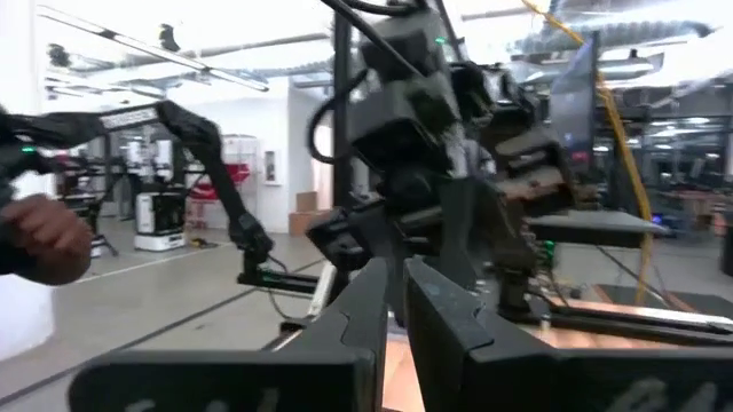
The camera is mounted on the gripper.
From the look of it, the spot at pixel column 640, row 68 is 4.44 m from the camera.
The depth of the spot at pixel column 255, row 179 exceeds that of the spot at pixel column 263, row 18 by 1.08 m.
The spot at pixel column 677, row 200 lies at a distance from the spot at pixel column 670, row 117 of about 1.03 m.
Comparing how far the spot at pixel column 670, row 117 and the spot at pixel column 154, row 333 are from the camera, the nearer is the spot at pixel column 154, row 333.
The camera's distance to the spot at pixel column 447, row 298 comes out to 0.08 m.
